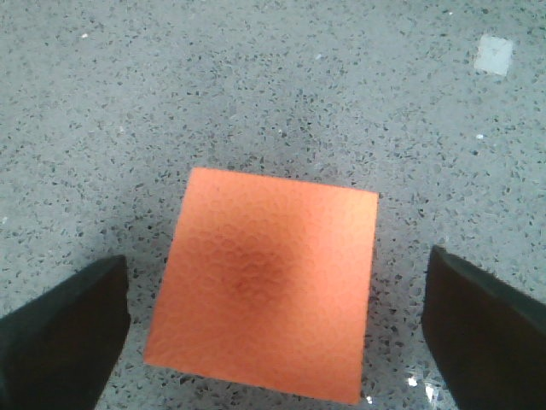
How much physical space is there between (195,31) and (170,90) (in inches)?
1.52

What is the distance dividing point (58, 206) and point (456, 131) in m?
0.191

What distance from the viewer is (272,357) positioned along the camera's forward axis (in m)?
0.114

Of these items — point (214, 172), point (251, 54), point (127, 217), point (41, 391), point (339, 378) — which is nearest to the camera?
point (41, 391)

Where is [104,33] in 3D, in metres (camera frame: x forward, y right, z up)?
(0.232, -0.093, 0.084)

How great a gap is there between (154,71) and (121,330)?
0.527 ft

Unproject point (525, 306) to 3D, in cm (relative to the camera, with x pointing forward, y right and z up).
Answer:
(7.6, 4.6, -2.2)

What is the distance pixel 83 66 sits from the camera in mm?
225

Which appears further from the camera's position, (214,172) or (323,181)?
(323,181)

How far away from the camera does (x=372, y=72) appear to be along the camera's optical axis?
0.213 m

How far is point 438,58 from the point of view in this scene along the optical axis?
0.700ft

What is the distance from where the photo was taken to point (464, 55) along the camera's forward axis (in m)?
0.213

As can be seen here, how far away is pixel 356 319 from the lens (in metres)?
0.116

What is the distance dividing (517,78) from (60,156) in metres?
0.228

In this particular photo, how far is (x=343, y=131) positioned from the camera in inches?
7.99

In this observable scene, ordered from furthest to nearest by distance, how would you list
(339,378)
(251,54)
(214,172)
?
(251,54) > (214,172) > (339,378)

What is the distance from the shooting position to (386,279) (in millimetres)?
178

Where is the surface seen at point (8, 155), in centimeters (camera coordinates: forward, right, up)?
(20.9, -13.2, 1.5)

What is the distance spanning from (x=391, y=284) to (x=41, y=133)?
0.183m

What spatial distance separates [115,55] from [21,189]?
8.3 cm

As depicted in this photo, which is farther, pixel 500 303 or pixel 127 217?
pixel 127 217

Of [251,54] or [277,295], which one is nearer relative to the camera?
[277,295]

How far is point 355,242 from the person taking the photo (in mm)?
123
